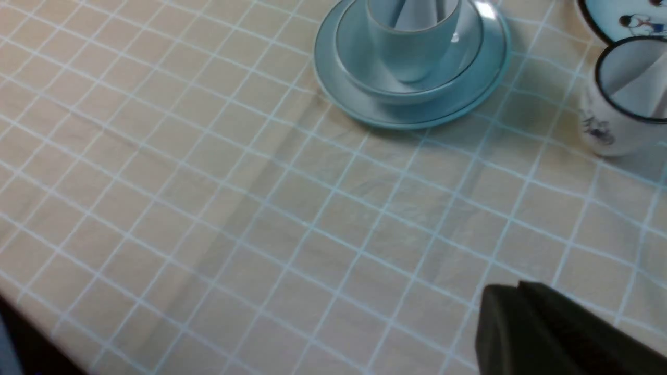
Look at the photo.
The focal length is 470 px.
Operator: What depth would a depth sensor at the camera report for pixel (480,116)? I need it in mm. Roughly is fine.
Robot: 427
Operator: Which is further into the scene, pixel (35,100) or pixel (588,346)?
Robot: pixel (35,100)
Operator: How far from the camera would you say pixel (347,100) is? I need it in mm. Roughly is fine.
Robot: 433
